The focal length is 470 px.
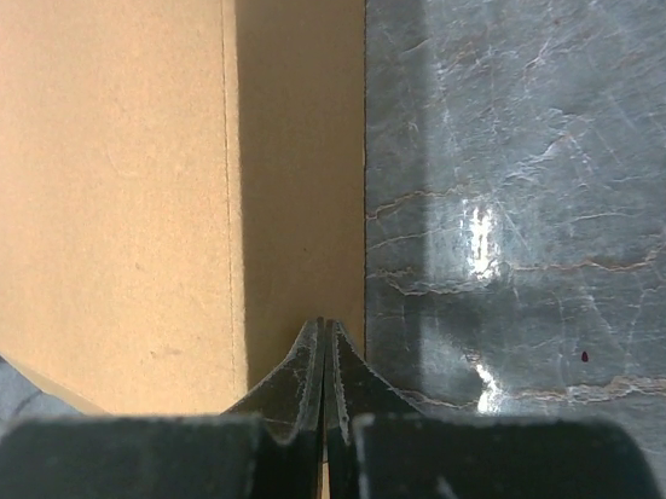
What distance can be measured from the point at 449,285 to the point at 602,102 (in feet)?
0.227

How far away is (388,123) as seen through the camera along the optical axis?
0.549 feet

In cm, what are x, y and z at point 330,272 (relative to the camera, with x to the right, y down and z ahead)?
(-0.1, 0.8, 15.7)

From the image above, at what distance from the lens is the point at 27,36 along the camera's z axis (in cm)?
20.3

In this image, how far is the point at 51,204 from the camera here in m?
0.204

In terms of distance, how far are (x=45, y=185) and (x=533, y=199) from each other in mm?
197

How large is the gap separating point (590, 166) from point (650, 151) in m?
0.014

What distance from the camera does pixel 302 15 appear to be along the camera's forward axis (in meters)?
0.142

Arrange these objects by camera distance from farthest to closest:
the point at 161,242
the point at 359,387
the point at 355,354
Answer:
1. the point at 161,242
2. the point at 355,354
3. the point at 359,387

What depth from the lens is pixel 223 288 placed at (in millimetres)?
135

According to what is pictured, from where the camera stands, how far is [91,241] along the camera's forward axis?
18.4 centimetres

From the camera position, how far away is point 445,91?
153 millimetres

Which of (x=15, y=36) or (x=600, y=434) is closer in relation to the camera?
(x=600, y=434)

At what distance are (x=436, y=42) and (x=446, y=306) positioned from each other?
8.6cm

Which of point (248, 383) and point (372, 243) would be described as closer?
point (248, 383)

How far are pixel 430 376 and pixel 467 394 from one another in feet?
0.046

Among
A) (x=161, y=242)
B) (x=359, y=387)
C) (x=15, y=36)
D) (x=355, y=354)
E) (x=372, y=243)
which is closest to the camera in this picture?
(x=359, y=387)

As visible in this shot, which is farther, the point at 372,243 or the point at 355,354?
the point at 372,243

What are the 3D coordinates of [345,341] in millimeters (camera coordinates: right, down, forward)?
(3, 24, 120)

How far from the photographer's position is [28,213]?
221 mm

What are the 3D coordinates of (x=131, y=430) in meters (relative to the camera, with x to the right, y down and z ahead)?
(-0.014, 0.013, 0.033)

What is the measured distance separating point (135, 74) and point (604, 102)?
0.459ft

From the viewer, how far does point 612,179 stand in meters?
0.126
